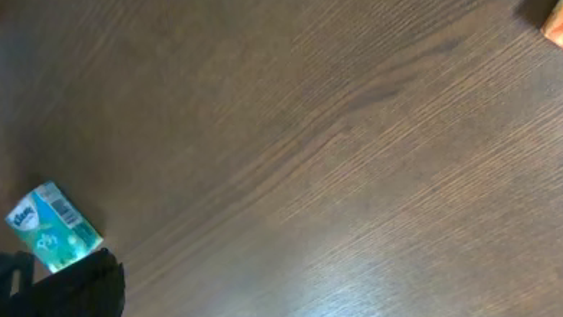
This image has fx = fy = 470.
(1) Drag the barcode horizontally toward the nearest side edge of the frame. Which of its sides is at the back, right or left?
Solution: right
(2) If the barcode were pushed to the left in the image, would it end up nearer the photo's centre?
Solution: no
